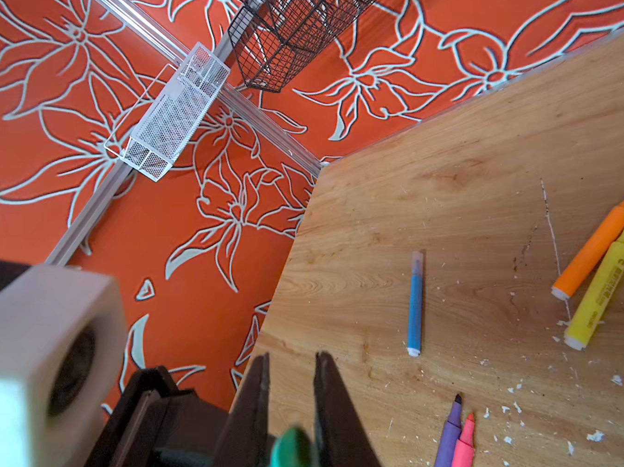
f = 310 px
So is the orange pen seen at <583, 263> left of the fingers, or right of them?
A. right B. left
A.
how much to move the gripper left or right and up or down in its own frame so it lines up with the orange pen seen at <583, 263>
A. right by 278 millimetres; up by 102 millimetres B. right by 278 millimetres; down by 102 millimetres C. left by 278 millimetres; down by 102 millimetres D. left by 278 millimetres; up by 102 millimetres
B.
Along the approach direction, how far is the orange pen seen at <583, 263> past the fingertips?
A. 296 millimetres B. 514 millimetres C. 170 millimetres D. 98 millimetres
C.
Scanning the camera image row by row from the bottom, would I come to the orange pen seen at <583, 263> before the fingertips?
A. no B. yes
A.
